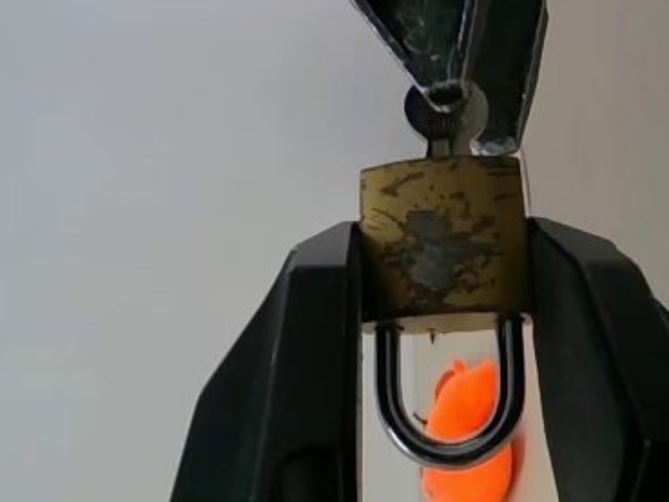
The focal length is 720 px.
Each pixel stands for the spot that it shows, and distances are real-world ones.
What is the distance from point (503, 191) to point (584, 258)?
0.054 feet

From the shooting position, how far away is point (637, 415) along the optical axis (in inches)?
2.44

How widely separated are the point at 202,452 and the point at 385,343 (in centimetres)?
3.6

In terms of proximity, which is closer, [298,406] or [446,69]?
[298,406]

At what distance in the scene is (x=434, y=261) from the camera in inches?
3.56

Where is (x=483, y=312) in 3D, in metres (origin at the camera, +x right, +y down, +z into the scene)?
(0.019, 0.008, 0.089)

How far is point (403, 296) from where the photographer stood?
0.301 feet

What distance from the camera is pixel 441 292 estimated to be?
90 mm

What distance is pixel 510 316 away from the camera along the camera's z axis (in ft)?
0.30

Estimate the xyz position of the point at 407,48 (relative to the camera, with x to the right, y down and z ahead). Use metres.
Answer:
(0.010, -0.027, 0.093)

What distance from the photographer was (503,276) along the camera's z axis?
3.55 inches

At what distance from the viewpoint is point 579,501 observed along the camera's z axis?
7.5 cm

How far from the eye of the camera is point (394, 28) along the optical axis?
0.09 m

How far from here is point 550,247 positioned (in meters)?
0.09

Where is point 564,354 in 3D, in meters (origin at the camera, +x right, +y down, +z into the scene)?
(0.026, 0.012, 0.081)

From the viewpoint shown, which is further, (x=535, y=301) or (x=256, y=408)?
(x=535, y=301)

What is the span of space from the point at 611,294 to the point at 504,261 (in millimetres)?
19

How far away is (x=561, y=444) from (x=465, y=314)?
1.9 cm

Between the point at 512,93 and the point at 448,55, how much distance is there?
1.9 cm

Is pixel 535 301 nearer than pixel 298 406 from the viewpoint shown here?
No

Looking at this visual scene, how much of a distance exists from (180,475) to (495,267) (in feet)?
0.15
